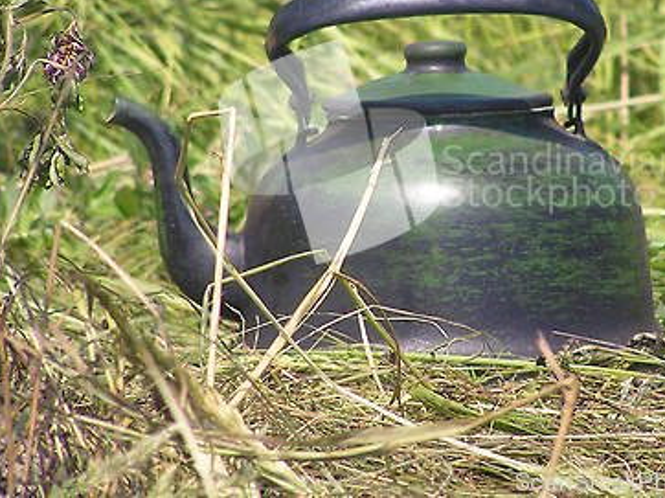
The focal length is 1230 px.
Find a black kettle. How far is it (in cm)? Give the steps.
Position in the image: (438, 197)
Opposite edges: (111, 120), (640, 212)
Span in the image = √((640 − 111)² + (212 − 120)²) = 537 px
Actual span ≈ 28.0 cm
Depth = focal length × actual span / span in the image = 1230 × 28.0 / 537 = 64.1 cm
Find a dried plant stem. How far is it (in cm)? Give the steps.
Position in the image: (219, 249)
Opposite edges: (208, 384), (234, 109)
Span in the image = √((234 − 208)² + (384 − 109)²) = 276 px
Actual span ≈ 12.1 cm
Depth = focal length × actual span / span in the image = 1230 × 12.1 / 276 = 53.9 cm
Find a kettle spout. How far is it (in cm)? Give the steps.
Position in the image: (177, 212)
Opposite edges: (122, 96), (225, 313)
Span in the image = √((225 − 122)² + (313 − 96)²) = 240 px
Actual span ≈ 13.0 cm
Depth = focal length × actual span / span in the image = 1230 × 13.0 / 240 = 66.6 cm
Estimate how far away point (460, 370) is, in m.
0.611
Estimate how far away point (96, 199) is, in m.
0.852
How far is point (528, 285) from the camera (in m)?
0.628
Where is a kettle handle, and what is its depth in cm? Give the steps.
Position in the image: (439, 2)
Opposite edges: (270, 24), (601, 17)
Span in the image = √((601 − 270)² + (24 − 17)²) = 331 px
Actual span ≈ 16.8 cm
Depth = focal length × actual span / span in the image = 1230 × 16.8 / 331 = 62.4 cm
